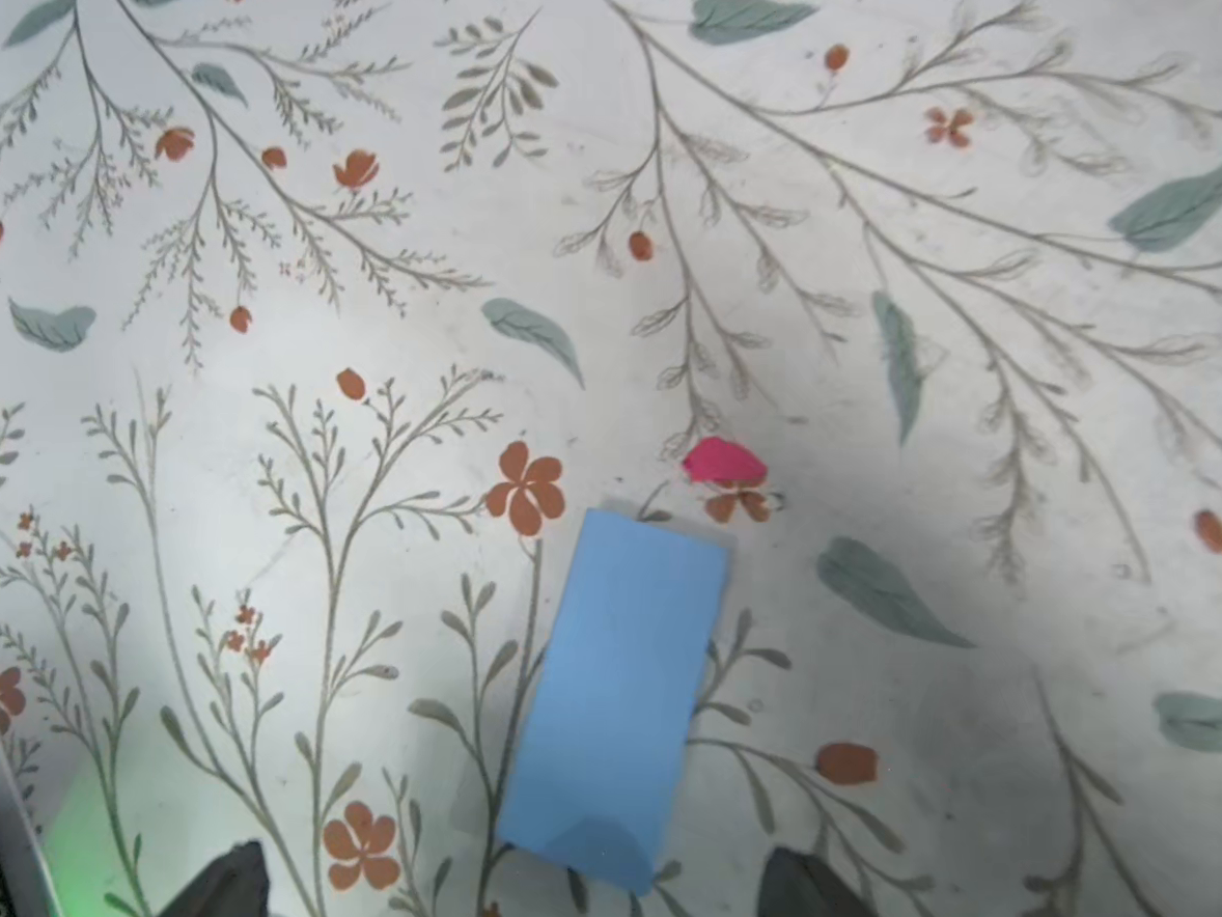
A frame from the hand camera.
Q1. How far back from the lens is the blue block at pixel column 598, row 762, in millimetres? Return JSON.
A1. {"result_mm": 126}

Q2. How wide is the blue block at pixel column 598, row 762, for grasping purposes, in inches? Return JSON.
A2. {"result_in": 1.1}

